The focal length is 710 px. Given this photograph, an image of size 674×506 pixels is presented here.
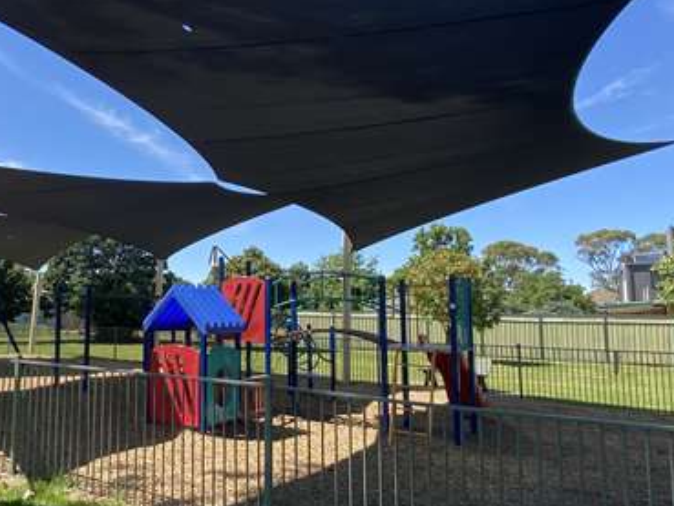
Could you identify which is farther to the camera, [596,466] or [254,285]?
[254,285]

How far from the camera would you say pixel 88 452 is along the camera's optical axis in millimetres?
6867

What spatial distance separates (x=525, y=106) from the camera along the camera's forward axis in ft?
21.7

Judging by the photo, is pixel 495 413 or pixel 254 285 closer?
pixel 495 413

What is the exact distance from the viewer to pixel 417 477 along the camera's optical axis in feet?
24.0

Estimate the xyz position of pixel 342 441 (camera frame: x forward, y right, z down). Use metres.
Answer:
(9.04, 0.00, 2.34)

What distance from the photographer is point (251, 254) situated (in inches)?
1688

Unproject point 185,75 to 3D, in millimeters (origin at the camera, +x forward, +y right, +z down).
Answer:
(5622, -1248, -1453)

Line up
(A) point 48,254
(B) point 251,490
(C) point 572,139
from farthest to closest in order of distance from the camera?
(A) point 48,254 > (C) point 572,139 > (B) point 251,490

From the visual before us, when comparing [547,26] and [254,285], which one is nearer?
[547,26]

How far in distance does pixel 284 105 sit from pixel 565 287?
60867 millimetres

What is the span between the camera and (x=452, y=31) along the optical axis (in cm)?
499

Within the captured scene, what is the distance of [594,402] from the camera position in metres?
14.7

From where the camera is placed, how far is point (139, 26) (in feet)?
15.4

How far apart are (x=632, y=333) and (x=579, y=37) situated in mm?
26755

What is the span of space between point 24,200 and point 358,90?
6364 mm

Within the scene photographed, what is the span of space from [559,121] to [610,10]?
7.85 ft

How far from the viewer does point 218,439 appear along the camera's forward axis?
9.25 meters

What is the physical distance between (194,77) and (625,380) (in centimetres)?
1586

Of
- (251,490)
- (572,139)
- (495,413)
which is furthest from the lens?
(572,139)

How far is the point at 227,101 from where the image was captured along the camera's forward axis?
242 inches

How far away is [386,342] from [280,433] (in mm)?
1756

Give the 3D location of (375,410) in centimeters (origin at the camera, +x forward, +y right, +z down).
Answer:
(1184, 52, 252)
